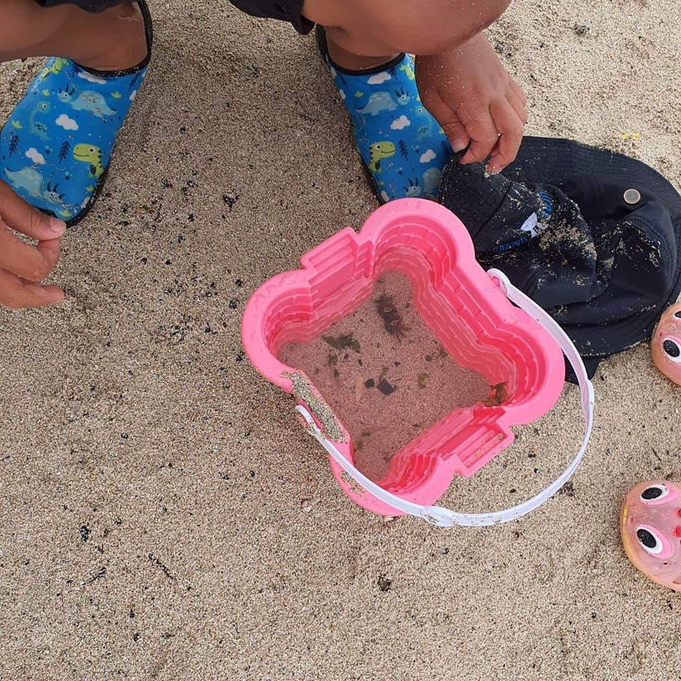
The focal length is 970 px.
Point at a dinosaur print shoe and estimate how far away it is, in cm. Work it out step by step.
Location: (393, 128)
Endpoints: (318, 27), (428, 197)
Apparent size = √((428 − 318)² + (197 − 27)²) = 202 px
True size ≈ 13.2 cm
Depth = focal length × true size ÷ apparent size = 970 × 13.2 ÷ 202 = 63.4 cm
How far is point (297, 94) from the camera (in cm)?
66.0
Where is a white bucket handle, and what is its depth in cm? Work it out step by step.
Location: (514, 511)
Endpoints: (393, 507), (579, 357)
Apparent size = √((579 − 393)² + (507 − 357)²) = 239 px
True size ≈ 12.7 cm
Depth = focal length × true size ÷ apparent size = 970 × 12.7 ÷ 239 = 51.5 cm
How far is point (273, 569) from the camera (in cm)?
59.6
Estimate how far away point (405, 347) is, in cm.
62.1
